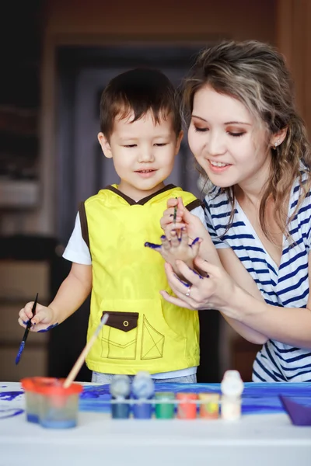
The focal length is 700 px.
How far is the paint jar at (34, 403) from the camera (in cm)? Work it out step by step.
Edge pixels: (48, 377), (28, 422)
True size ≈ 7.8 cm
Size in pixels = √((48 − 28)² + (422 − 377)²) = 49 px
Depth = focal length × true size ÷ size in pixels = 700 × 7.8 ÷ 49 = 111.4 cm
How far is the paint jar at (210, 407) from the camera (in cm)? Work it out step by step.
Edge pixels: (209, 393), (209, 419)
True size ≈ 4.3 cm
Size in pixels = 419 − 393 = 26 px
Depth = focal length × true size ÷ size in pixels = 700 × 4.3 ÷ 26 = 115.8 cm
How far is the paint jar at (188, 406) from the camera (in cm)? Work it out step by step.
Edge pixels: (186, 392), (186, 419)
True size ≈ 4.4 cm
Size in pixels = 419 − 392 = 27 px
Depth = focal length × true size ÷ size in pixels = 700 × 4.4 ÷ 27 = 114.1 cm
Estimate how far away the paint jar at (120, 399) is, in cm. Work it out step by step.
Edge pixels: (120, 375), (120, 419)
True size ≈ 7.2 cm
Size in pixels = 419 − 375 = 44 px
Depth = focal length × true size ÷ size in pixels = 700 × 7.2 ÷ 44 = 114.5 cm
